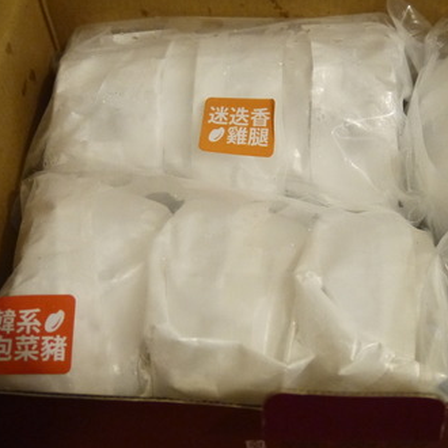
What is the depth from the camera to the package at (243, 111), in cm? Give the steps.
Opposite edges: (53, 89), (403, 113)
Actual size parallel to the image plane ≈ 16.2 cm
Size in the image = √((403 - 53)² + (113 - 89)²) = 351 px
Focal length ≈ 660 px
Depth = focal length × actual size / size in the image = 660 × 16.2 / 351 = 30.5 cm
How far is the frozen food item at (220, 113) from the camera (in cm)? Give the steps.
Opposite edges: (54, 85), (404, 115)
Actual size parallel to the image plane ≈ 16.2 cm
Size in the image = √((404 - 54)² + (115 - 85)²) = 351 px
Depth = focal length × actual size / size in the image = 660 × 16.2 / 351 = 30.5 cm
